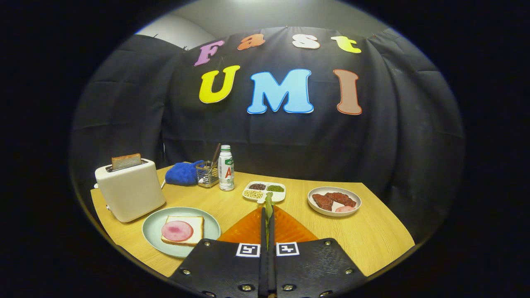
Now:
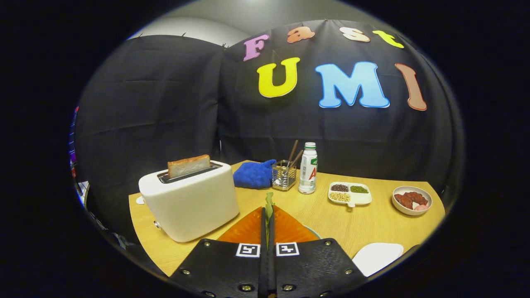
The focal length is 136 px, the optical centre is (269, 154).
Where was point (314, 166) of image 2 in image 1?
[228, 166]
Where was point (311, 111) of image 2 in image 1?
[240, 116]
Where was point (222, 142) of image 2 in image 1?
[165, 144]
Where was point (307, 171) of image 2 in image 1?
[222, 170]
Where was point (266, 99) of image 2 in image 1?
[204, 105]
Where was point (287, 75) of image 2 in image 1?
[225, 82]
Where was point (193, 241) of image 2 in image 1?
[132, 221]
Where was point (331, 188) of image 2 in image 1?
[249, 186]
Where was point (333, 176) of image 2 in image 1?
[255, 176]
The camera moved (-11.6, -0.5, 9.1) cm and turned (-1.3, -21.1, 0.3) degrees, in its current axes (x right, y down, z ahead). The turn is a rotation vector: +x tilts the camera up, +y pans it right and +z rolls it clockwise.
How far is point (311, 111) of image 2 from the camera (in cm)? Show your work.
In image 1: (240, 116)
Lens distortion: too large to triangulate
Depth ≈ 64.7 cm
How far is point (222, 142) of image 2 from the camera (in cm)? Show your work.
In image 1: (165, 144)
Lens distortion: too large to triangulate
Depth ≈ 106.8 cm
